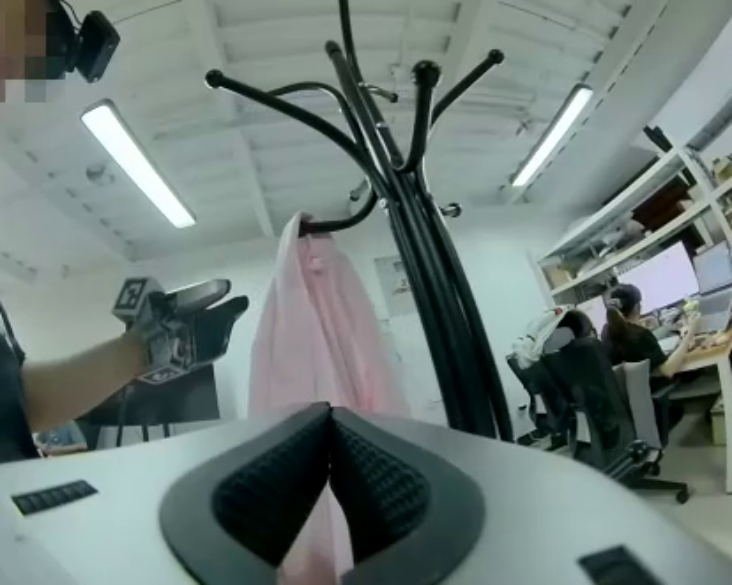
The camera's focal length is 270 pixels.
Compute the depth difference, the spot at pixel (x=246, y=262) minus the spot at pixel (x=260, y=55). Measure in m. Number only.
1.39
What's the range from the camera to the spot at pixel (x=381, y=131) (m)? Number only.
0.27
distance from the spot at pixel (x=260, y=55) to the spot at pixel (x=151, y=174) (m)? Number only.
0.97
Which one is more in the foreground, the spot at pixel (x=161, y=149) or the spot at pixel (x=151, y=174)?
spot at pixel (x=151, y=174)
What's the additional depth of the spot at pixel (x=407, y=375) compared with the spot at pixel (x=446, y=317) (m)? Number only.
1.96
I'd like to know the distance between the spot at pixel (x=161, y=149) and the spot at pixel (x=246, y=262). Measure in m. Number only.
1.33
